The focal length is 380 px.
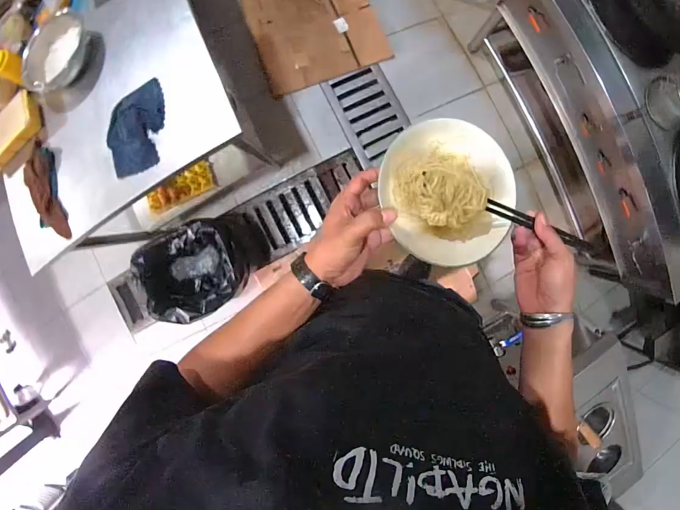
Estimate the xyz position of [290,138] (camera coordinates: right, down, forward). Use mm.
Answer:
(-199, -454, 1410)

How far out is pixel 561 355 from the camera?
0.38m

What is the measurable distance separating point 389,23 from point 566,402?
1510 mm

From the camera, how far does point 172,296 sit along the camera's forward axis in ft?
3.85

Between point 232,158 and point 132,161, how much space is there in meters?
0.64

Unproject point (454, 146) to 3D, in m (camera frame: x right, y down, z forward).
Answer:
(0.140, -0.133, 0.430)

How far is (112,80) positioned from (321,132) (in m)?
0.89

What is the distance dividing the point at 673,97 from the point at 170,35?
1.38 meters

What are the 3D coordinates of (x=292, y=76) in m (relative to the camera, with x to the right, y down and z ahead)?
(-0.201, -0.710, 1.370)

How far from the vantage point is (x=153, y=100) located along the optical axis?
66.8 cm

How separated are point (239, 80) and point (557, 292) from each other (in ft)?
4.73

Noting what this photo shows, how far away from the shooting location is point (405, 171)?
1.407ft

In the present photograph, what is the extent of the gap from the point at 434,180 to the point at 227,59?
1.39m

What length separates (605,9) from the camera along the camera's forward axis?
692 mm

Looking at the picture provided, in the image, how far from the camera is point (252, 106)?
140.7 cm

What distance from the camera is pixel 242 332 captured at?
1.395 ft

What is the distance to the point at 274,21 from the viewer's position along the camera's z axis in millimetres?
1335

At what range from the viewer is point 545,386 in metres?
0.38
